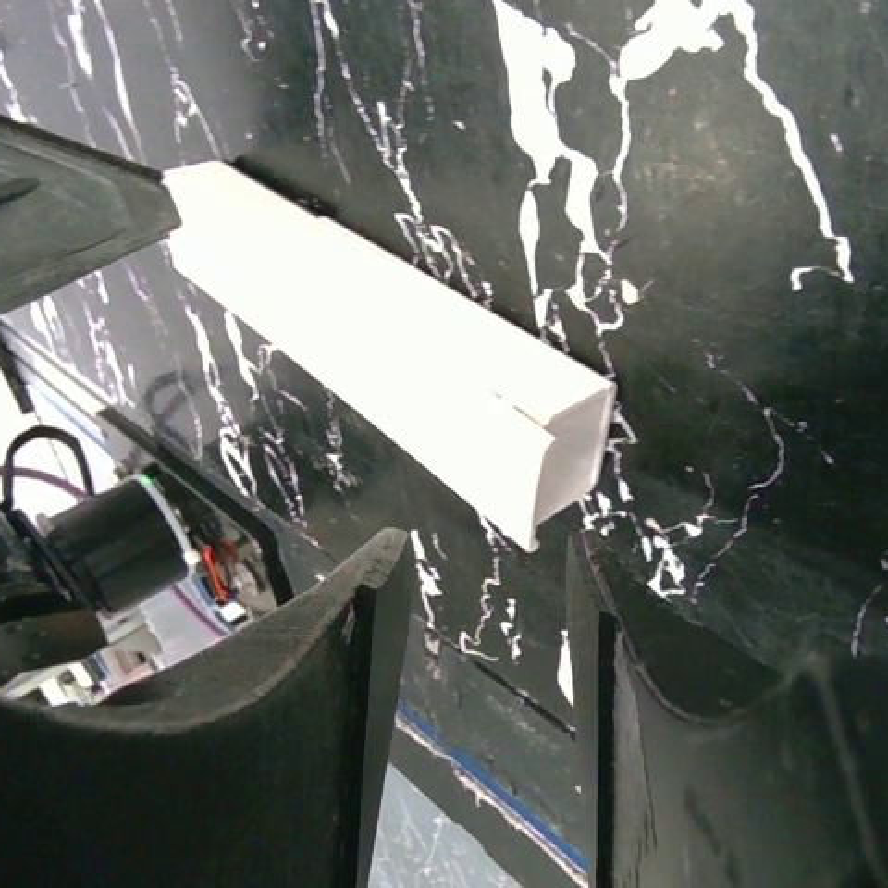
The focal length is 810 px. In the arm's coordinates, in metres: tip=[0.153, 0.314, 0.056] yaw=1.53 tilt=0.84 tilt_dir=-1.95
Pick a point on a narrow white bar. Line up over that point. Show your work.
Narrow white bar: pixel (483, 402)
Spot straight below the gripper: (549, 505)
Error right in the picture ~ -0.019 m
Error up in the picture ~ 0.015 m
Picture right, in the arm's axes = (cos(yaw), sin(yaw)) = (cos(1.53), sin(1.53)) = (0.041, 0.999)
Picture up, in the arm's axes = (-sin(yaw), cos(yaw)) = (-0.999, 0.041)
Move = error right * picture right + error up * picture up = -0.019 * (0.041, 0.999) + 0.015 * (-0.999, 0.041) = (-0.016, -0.018) m
Goal = tip + move = (0.153, 0.314) + (-0.016, -0.018) = (0.137, 0.296) m
Distance to move = sqrt((-0.016)**2 + (-0.018)**2) = 0.024 m
Already lined up (within 0.02 m)? 0.024 >= 0.02, so no
